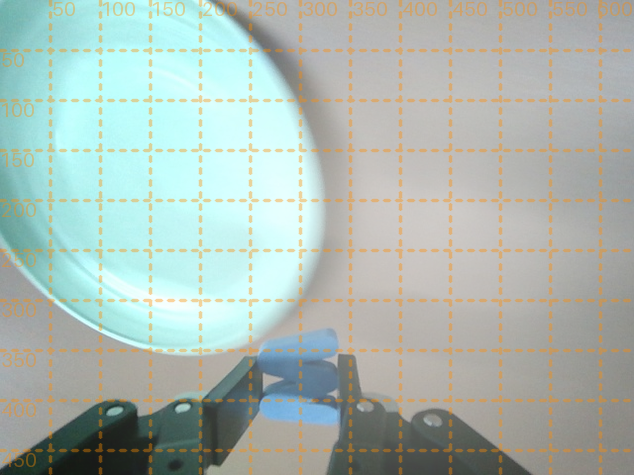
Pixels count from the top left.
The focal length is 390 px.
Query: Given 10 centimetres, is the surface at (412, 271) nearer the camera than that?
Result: No
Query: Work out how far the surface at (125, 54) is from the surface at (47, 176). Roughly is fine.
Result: 9 centimetres
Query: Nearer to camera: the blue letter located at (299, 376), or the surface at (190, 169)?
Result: The blue letter located at (299, 376)
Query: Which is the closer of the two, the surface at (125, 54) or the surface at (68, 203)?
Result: The surface at (125, 54)
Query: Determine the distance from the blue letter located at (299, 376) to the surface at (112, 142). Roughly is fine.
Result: 16 centimetres
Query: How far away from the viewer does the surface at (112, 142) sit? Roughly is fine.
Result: 21 centimetres
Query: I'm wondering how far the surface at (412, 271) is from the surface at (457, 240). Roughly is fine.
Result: 3 centimetres
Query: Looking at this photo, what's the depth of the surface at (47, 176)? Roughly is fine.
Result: 22 centimetres
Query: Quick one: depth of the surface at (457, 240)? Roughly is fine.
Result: 19 centimetres
